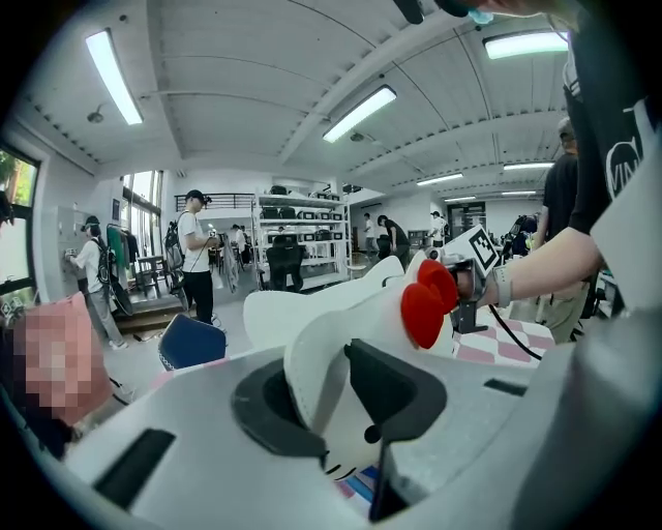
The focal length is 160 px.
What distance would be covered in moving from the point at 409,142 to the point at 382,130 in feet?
2.303

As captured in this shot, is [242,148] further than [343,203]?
No

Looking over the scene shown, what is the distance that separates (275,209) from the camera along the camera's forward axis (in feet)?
8.546

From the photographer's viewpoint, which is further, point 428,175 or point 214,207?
point 214,207

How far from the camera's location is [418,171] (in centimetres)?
375.2

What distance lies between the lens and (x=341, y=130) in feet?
6.005

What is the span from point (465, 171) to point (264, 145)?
5169 millimetres

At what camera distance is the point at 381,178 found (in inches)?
173.85

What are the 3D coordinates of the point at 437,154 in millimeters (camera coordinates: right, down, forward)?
(2396, -2502, 2745)

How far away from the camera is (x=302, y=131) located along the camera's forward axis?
2075 mm

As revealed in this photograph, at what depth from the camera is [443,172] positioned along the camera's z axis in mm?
3606

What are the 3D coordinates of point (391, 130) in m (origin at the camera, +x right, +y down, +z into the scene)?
(1.048, -2.355, 2.171)

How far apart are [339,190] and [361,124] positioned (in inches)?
74.65

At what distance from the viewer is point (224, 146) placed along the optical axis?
7.056 ft

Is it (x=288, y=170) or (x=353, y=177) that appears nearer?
(x=288, y=170)

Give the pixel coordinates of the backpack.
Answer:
[352, 310]

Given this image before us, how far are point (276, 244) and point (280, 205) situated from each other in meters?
1.622

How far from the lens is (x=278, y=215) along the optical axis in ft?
8.737
